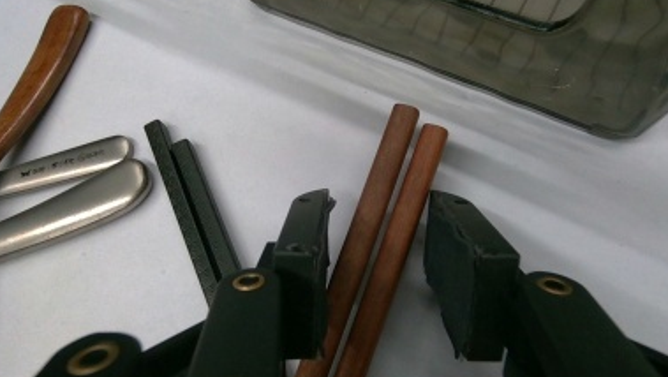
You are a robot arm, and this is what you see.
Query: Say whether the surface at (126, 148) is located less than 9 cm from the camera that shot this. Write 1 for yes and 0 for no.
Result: 0
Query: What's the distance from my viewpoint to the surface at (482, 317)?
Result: Roughly 6.8 cm.
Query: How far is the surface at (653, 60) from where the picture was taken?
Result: 9.0 cm, roughly.
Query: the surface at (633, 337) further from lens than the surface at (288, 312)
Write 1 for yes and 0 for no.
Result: 1
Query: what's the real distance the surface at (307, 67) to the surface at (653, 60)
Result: Around 10.1 cm, point to point.
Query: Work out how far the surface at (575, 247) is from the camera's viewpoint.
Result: It's about 10.7 cm away.
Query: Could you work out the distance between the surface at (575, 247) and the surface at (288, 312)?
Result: It comes to 8.5 cm.
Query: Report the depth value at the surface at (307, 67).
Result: That's 14.2 cm.
